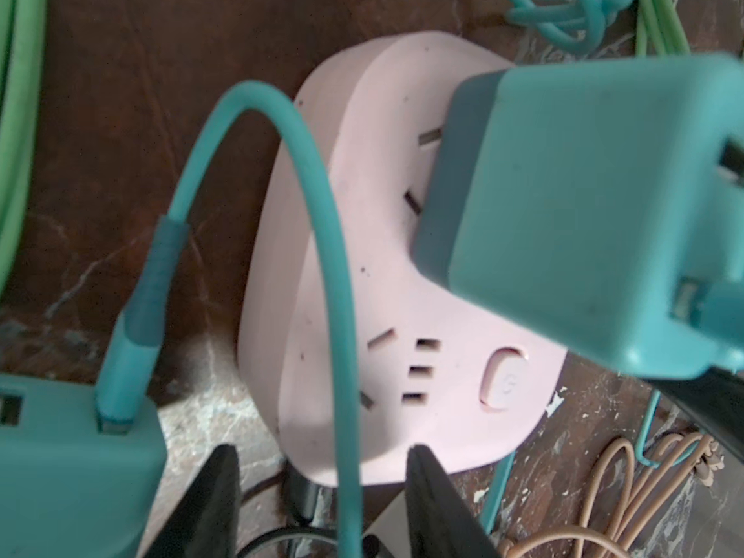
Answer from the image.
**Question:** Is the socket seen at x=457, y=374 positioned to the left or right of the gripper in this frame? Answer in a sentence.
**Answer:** With respect to the fingers, the socket seen at x=457, y=374 is located on the right.

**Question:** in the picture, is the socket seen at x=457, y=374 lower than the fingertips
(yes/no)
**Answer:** No.

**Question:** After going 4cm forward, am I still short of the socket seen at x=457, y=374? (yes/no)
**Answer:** No

